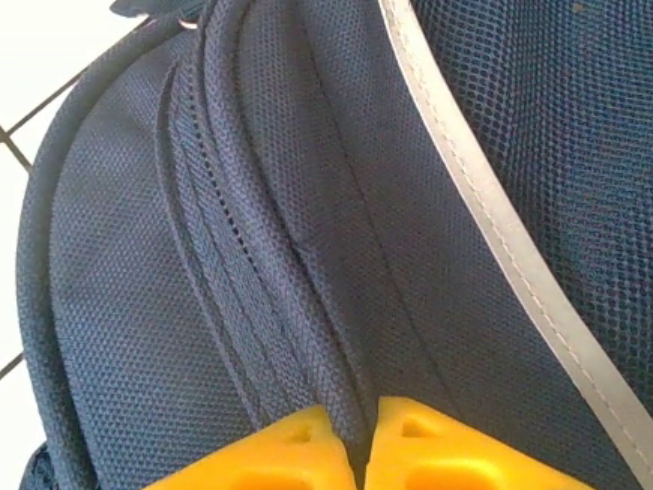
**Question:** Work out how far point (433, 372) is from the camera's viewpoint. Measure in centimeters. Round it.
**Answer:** 11 centimetres

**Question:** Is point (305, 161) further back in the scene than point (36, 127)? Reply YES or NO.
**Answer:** NO

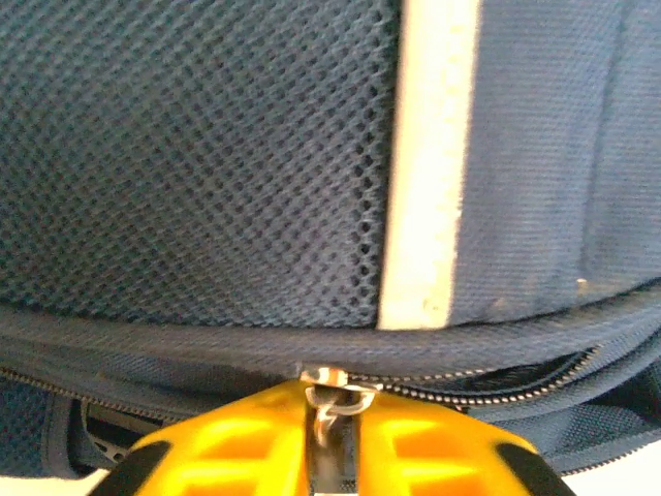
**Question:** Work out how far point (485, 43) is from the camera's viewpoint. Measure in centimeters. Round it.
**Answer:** 6 centimetres

